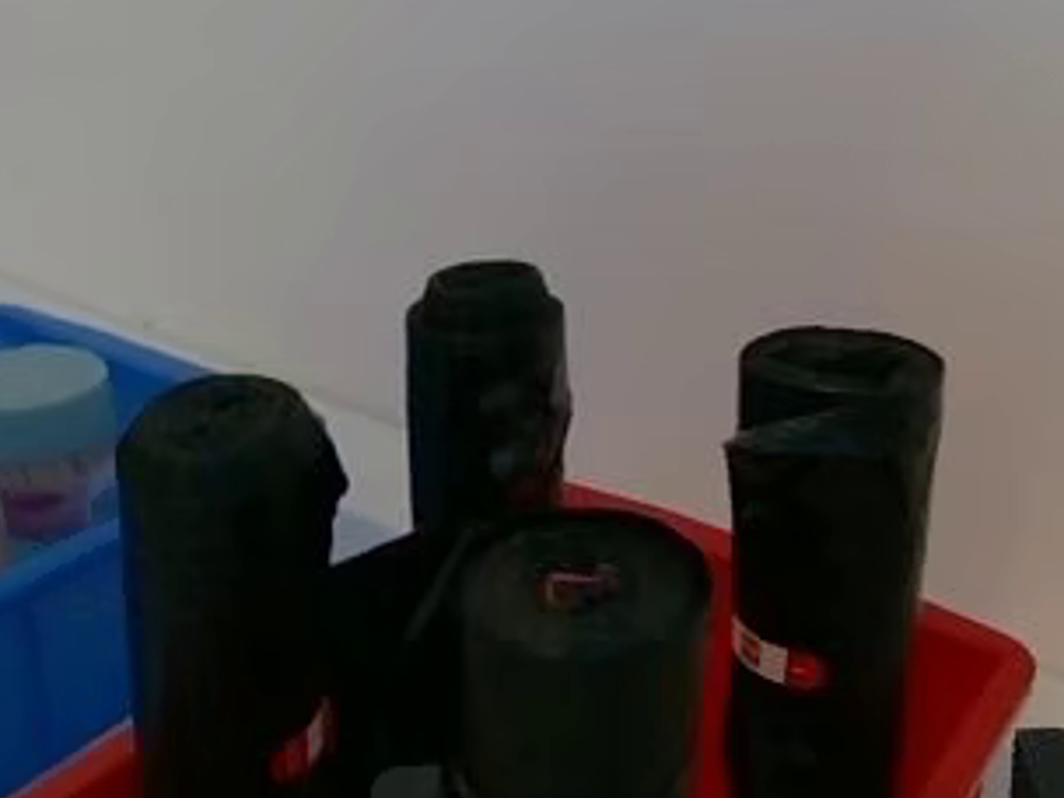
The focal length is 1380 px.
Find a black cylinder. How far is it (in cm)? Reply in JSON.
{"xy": [232, 481], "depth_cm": 25.3}
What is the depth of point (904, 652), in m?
0.334
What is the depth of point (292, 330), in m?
0.638
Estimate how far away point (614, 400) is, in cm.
55.4
